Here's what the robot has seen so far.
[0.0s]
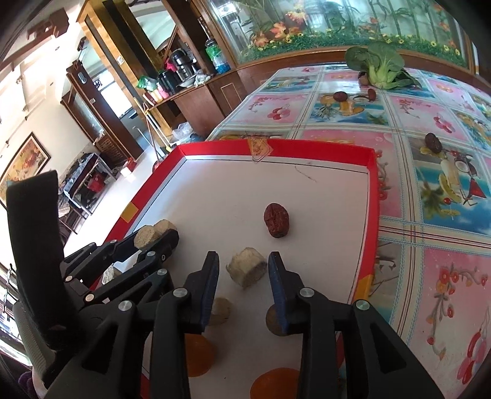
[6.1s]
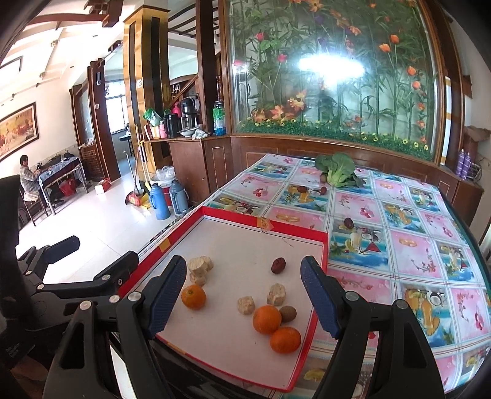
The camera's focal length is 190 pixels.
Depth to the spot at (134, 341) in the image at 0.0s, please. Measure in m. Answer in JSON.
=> {"answer_m": 0.048}
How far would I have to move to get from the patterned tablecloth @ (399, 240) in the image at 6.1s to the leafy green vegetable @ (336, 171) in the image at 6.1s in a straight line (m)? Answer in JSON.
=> {"answer_m": 0.279}
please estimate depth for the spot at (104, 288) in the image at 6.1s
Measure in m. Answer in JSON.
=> {"answer_m": 0.094}
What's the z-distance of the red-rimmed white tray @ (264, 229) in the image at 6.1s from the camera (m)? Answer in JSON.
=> {"answer_m": 0.340}
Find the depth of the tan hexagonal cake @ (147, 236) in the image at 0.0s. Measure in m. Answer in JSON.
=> {"answer_m": 0.158}
